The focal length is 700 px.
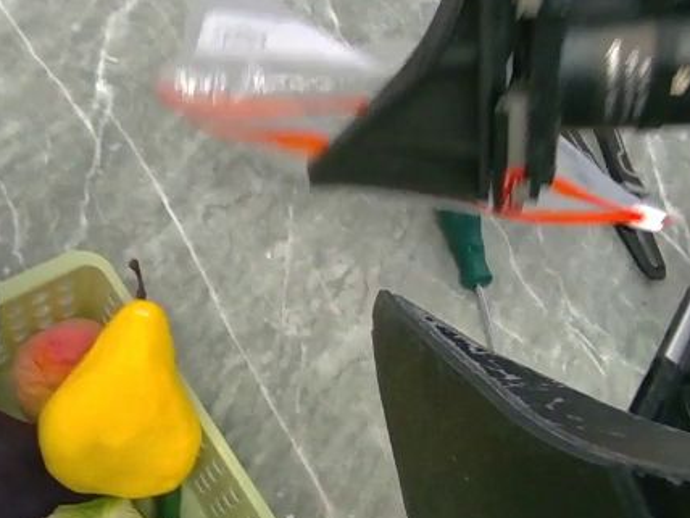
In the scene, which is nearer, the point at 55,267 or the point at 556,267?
the point at 55,267

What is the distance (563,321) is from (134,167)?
0.33m

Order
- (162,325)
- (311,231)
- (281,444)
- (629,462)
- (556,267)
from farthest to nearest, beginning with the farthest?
(556,267)
(311,231)
(281,444)
(162,325)
(629,462)

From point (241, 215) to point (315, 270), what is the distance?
65 millimetres

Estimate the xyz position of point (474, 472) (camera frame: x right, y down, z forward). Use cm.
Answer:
(1.7, 2.8, 9.8)

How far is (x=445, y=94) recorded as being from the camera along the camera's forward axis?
11.54 inches

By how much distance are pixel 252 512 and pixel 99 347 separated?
105mm

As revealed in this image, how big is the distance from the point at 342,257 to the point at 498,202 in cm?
21.1

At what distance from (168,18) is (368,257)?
25.8 centimetres

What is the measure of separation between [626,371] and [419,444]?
0.45 meters

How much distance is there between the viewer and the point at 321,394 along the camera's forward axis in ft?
1.47

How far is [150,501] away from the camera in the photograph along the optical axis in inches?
14.36

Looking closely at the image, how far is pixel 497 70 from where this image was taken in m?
0.27

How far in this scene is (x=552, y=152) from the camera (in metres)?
0.28

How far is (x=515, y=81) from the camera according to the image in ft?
0.91

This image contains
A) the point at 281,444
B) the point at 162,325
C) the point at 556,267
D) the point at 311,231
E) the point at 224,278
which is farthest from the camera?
the point at 556,267

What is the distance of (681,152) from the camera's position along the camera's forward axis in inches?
26.21

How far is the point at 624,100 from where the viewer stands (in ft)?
0.90

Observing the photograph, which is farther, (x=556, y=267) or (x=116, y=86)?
(x=556, y=267)

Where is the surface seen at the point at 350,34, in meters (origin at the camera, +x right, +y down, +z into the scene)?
(0.004, -0.196, 0.610)

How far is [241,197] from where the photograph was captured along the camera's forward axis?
49.7 centimetres

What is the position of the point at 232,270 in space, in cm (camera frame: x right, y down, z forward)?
(-7.7, 0.8, 46.8)

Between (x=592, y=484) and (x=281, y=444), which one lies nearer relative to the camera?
(x=592, y=484)
